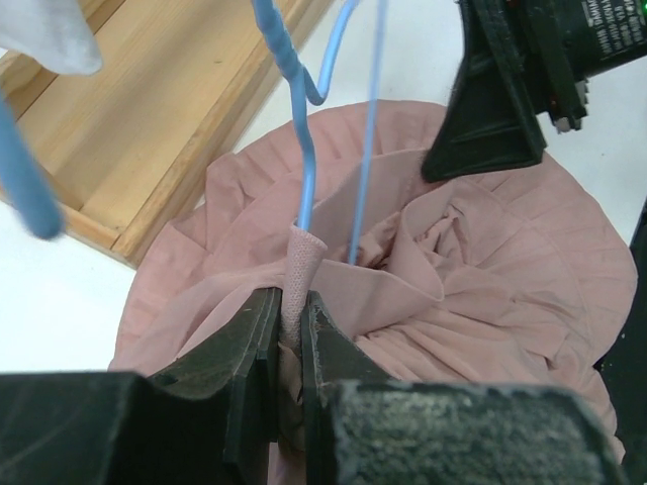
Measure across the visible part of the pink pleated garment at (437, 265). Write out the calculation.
Physical span: about 38.7 cm
Edges: (178, 220), (632, 299)
Apparent span = sqrt((632 - 178)^2 + (299 - 220)^2) = 461 px
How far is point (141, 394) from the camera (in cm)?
3.3
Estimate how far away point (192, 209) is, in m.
0.400
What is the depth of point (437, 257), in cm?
32.4
